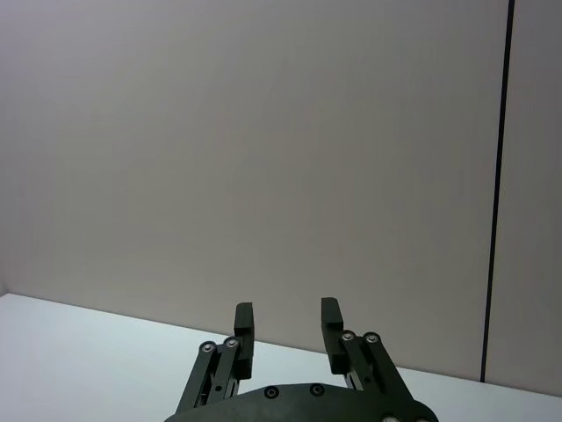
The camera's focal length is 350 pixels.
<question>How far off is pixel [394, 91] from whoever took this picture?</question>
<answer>32.3 cm</answer>
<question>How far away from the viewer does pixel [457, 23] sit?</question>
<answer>28.5 cm</answer>
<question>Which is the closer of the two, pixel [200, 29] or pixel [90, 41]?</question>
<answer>pixel [200, 29]</answer>
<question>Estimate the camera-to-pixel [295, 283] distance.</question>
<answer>45.9 cm</answer>
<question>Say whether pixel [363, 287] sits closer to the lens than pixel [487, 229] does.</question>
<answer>no</answer>
